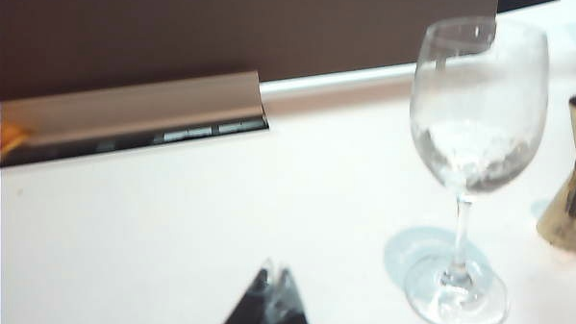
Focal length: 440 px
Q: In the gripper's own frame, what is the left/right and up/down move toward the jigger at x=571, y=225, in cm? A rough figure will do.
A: Right: 22 centimetres / down: 18 centimetres
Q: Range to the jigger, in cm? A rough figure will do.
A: Approx. 36 centimetres
